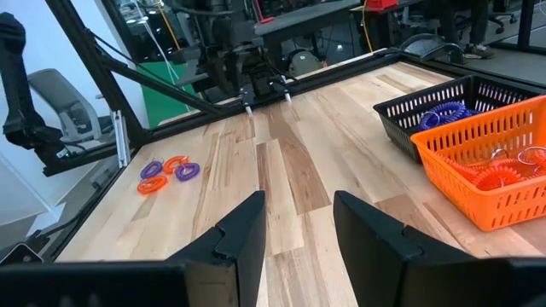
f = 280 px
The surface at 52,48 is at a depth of 274cm.
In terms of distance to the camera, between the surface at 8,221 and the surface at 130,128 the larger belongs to the surface at 8,221.
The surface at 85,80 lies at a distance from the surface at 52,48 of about 40cm.
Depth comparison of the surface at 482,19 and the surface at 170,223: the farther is the surface at 482,19.
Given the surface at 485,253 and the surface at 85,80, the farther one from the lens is the surface at 85,80.
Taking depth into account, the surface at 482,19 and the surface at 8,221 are 494cm apart.
